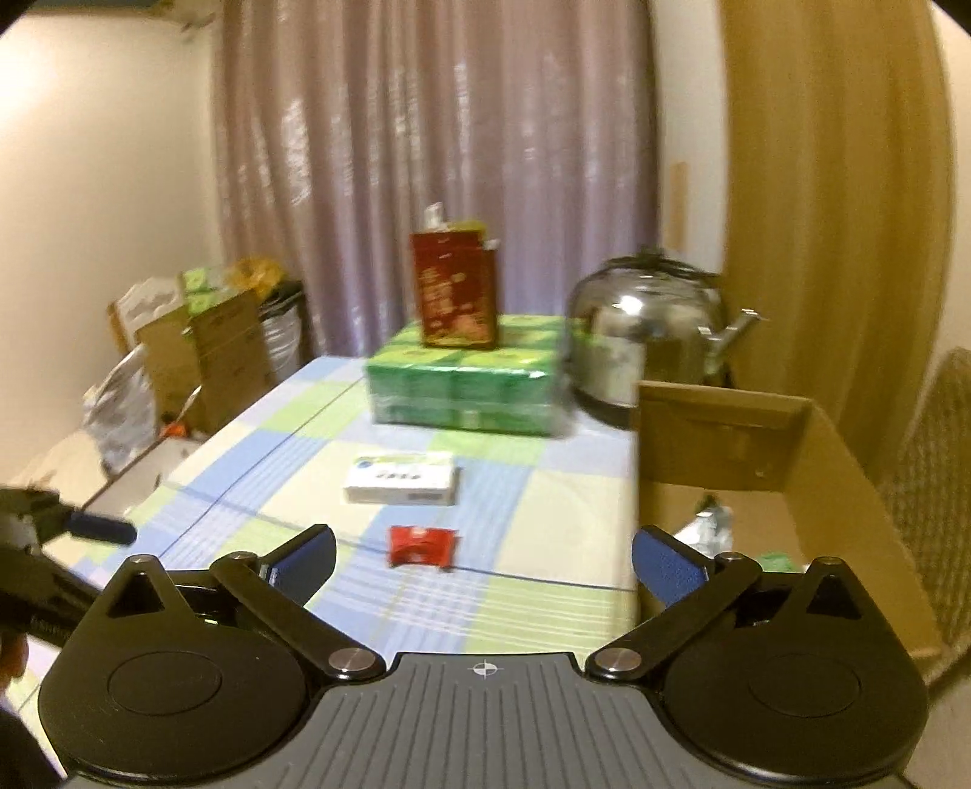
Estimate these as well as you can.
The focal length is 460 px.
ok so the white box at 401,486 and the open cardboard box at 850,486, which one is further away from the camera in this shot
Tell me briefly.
The white box is the more distant one.
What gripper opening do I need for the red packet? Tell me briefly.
Just about 1.4 inches.
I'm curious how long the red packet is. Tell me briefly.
Estimated 2.5 inches.
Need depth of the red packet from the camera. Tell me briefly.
16.3 inches, roughly.
